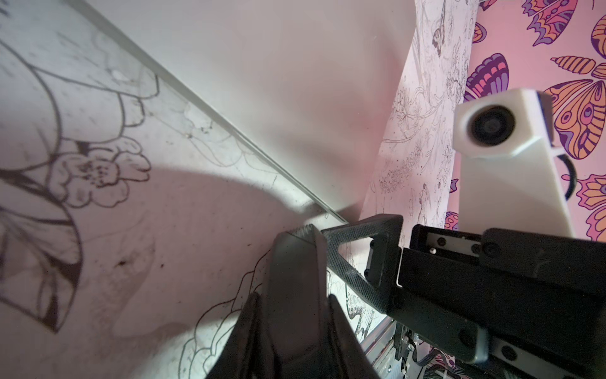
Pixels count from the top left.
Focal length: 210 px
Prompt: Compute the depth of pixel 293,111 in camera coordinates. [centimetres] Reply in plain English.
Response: The z-distance from the camera to pixel 293,111 is 11.0 cm.

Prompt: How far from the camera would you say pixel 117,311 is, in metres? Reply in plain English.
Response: Pixel 117,311 appears at a camera distance of 0.069 m.

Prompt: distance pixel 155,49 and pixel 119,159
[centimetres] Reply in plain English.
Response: A string stretched from pixel 155,49 to pixel 119,159 would measure 3.4 cm.

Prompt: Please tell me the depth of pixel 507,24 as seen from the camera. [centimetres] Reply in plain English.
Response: The range from the camera to pixel 507,24 is 56.8 cm.

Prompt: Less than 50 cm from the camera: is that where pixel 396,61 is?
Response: yes

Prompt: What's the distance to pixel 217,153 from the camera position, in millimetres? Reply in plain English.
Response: Pixel 217,153 has a depth from the camera of 86 mm.

